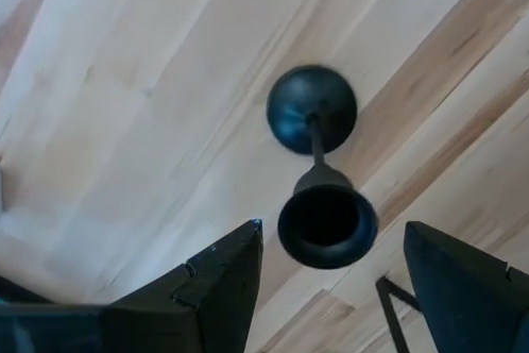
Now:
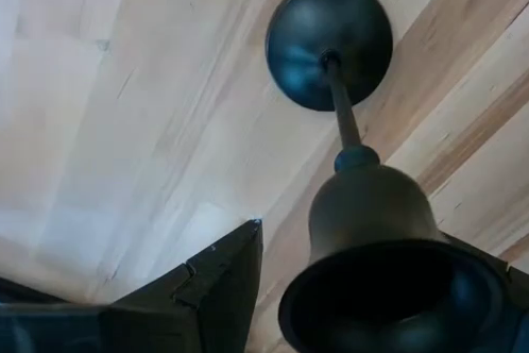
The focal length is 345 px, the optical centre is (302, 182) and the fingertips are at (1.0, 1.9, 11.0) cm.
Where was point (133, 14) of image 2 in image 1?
[174, 74]
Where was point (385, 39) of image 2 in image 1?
[351, 108]
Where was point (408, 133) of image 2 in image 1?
[367, 178]
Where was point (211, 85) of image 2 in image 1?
[223, 129]
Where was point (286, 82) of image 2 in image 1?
[279, 132]
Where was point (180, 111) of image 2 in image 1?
[195, 146]
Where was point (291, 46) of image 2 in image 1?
[285, 107]
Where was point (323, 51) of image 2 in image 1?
[308, 112]
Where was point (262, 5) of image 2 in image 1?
[268, 77]
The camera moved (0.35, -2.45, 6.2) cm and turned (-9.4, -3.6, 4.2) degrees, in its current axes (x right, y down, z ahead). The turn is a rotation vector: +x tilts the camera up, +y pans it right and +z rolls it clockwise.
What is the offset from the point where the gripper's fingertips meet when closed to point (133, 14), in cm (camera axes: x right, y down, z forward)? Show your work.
In image 1: (174, 74)
Lens distortion: small
Without the rotation = (174, 74) rotated by (9.4, 3.6, -4.2) degrees = (181, 21)
Shift in x = 181 - 133 = 48 px
Pixels from centre = 181 - 302 = -121 px
Depth = (focal length * move right - pixels from centre * move ahead) / shift = (345 * 0.35 - (-121) * 6.2) / 48 = (120.75 - (-750.2)) / 48 = 870.95 / 48 = 18.1 cm
Right of the camera: about -9.0 cm
Down from the camera: about -8.9 cm
From the fingertips = (right, down, depth) - fingertips = (-9.0, -8.9, 18.1) - (1.0, 1.9, 11.0) = (-10.0, -10.8, 7.1) cm
Is that point where the fingertips would close? no
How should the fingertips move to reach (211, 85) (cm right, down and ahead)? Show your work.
In image 1: (223, 129)
Lens distortion: small
Without the rotation = (223, 129) rotated by (9.4, 3.6, -4.2) degrees = (237, 76)
Shift in x = 237 - 211 = 26 px
Pixels from centre = 237 - 302 = -65 px
Depth = (focal length * move right - pixels from centre * move ahead) / shift = (345 * 0.35 - (-65) * 6.2) / 26 = (120.75 - (-403)) / 26 = 523.75 / 26 = 20.1 cm
Right of the camera = (x - centre x) * depth / focal length = (211 - 302) * 20.1 / 345 = -5.3 cm
Down from the camera = (y - centre y) * depth / focal length = (85 - 182) * 20.1 / 345 = -5.7 cm
From the fingertips = (right, down, depth) - fingertips = (-5.3, -5.7, 20.1) - (1.0, 1.9, 11.0) = (-6.3, -7.6, 9.1) cm
Is that point where the fingertips would close? no
